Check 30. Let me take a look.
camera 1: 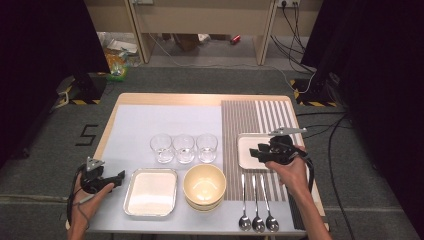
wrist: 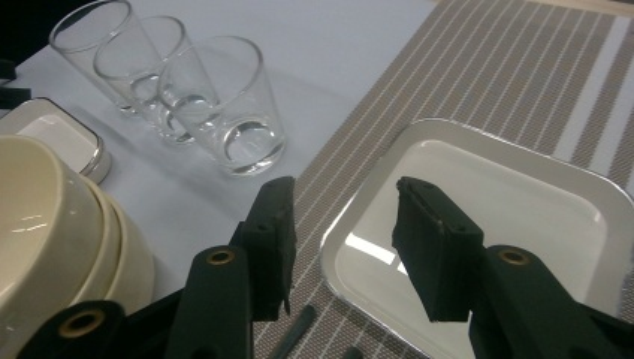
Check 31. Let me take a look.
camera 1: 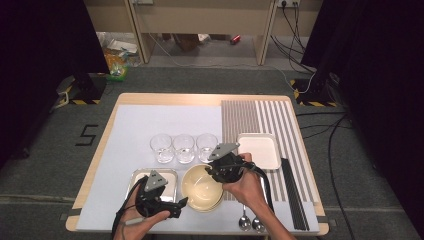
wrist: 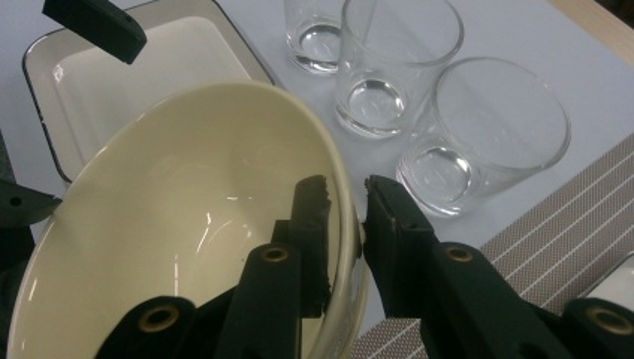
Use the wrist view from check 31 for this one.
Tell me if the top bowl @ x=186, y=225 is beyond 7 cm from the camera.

Yes.

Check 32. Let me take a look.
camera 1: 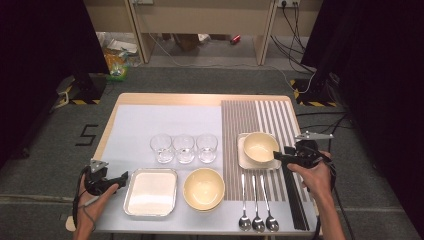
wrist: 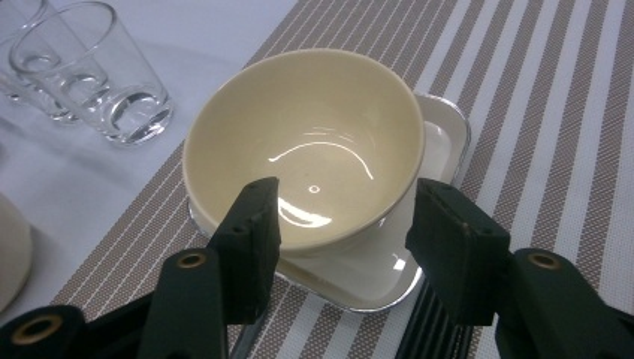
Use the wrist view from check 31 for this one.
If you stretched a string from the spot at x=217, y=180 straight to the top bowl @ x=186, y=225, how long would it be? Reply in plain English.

A straight line from the spot at x=217, y=180 to the top bowl @ x=186, y=225 would be 2.6 cm long.

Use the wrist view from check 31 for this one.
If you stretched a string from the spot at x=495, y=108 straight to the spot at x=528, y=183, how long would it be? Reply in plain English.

Measured in 3D, the distance from the spot at x=495, y=108 to the spot at x=528, y=183 is 8.4 cm.

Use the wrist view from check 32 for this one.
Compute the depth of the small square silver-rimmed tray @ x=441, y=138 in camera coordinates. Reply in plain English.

In camera coordinates, the small square silver-rimmed tray @ x=441, y=138 has a depth of 22.6 cm.

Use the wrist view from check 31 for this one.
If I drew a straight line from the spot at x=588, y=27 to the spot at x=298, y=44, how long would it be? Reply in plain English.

The estimated distance from the spot at x=298, y=44 to the spot at x=588, y=27 is 32.3 cm.

